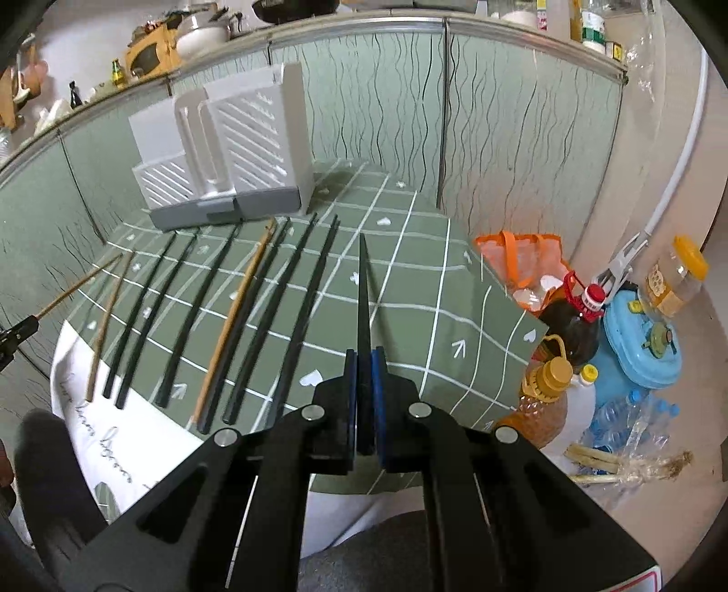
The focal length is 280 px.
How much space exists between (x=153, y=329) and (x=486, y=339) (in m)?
0.306

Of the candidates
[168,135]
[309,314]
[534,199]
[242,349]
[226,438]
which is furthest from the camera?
[534,199]

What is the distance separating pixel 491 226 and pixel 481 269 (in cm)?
51.8

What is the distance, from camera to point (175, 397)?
16.8cm

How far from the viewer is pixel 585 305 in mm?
390

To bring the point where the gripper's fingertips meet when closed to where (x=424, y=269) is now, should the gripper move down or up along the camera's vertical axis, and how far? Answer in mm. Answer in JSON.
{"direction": "up", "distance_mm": 56}

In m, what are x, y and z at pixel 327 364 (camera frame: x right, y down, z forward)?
(-0.024, 0.051, 0.190)

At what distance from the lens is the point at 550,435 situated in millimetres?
320

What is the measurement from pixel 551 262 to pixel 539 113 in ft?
1.160

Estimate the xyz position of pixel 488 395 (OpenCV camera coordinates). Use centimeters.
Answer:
(11.0, 9.1, 21.3)

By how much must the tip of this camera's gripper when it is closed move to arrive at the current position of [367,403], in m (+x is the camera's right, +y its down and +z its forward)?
(0.001, 0.007, -0.028)

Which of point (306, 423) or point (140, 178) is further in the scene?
point (140, 178)

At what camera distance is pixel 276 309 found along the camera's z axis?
0.225 metres

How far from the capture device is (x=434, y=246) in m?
0.270

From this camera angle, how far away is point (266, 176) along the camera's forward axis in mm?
284

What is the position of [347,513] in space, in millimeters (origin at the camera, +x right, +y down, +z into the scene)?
(-9, 149, 144)

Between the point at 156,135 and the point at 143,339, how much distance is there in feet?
0.841

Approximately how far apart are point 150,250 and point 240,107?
22.9 cm

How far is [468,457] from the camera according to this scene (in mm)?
57

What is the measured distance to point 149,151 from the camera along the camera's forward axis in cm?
26.1

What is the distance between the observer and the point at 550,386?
0.291m

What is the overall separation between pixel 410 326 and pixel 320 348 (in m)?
0.069

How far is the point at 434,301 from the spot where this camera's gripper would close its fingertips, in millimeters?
110

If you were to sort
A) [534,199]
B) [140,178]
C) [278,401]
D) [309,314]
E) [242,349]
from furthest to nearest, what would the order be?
[534,199], [140,178], [309,314], [242,349], [278,401]

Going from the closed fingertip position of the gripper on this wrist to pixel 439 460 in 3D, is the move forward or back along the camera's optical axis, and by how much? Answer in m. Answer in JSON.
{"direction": "back", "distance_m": 0.073}

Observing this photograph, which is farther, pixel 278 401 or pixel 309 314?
pixel 309 314

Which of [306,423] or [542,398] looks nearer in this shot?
[306,423]
